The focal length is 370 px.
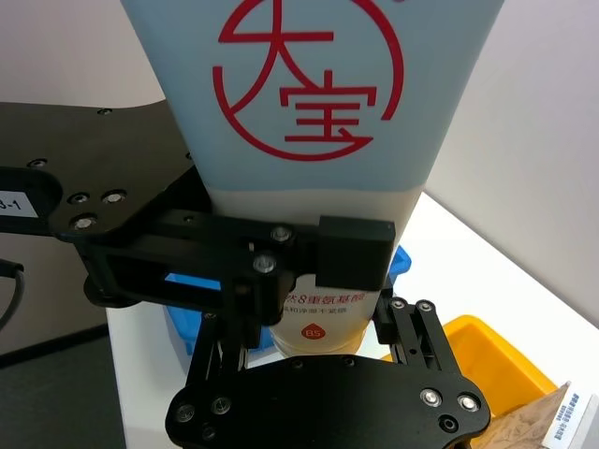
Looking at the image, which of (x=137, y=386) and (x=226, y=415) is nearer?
(x=226, y=415)

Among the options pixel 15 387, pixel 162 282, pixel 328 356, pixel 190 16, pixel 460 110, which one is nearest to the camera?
pixel 190 16

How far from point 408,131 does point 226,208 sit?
2.10 inches

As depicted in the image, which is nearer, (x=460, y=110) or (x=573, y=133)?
(x=573, y=133)

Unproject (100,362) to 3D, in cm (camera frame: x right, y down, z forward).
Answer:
(-61.0, 42.3, 110.9)

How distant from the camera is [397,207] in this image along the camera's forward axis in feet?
0.324

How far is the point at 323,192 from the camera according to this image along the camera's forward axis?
0.314ft

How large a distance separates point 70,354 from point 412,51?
4.447ft

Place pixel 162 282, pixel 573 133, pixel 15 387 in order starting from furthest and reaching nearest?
pixel 15 387, pixel 573 133, pixel 162 282

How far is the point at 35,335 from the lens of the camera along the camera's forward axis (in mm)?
1098

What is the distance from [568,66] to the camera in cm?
38.4

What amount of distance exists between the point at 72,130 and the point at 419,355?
0.141 metres

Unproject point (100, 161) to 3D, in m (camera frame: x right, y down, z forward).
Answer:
(-0.056, -0.017, 0.102)

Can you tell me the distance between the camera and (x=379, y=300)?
15.7cm

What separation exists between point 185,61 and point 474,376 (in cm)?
36.7

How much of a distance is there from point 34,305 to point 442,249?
110.4cm

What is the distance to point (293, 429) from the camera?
97 mm

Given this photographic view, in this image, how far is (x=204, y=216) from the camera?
9.9 centimetres

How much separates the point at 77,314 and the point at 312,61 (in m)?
1.298

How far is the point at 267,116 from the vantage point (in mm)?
80

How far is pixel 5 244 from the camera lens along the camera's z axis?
880 mm

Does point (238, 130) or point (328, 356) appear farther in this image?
point (328, 356)

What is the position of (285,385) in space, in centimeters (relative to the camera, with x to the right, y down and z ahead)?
(-0.5, 4.9, 11.0)
